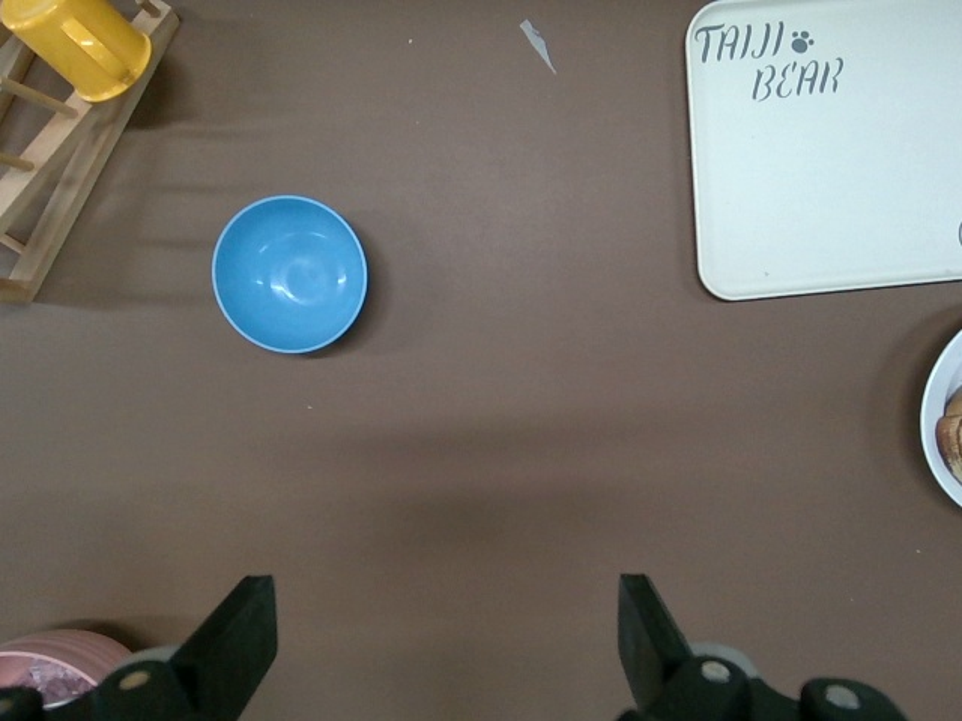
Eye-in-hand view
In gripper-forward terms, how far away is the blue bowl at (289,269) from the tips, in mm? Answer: That'd be 384 millimeters.
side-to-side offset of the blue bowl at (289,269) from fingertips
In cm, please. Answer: It's 17.2 centimeters to the left.
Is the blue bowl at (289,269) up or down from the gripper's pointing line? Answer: Go up.
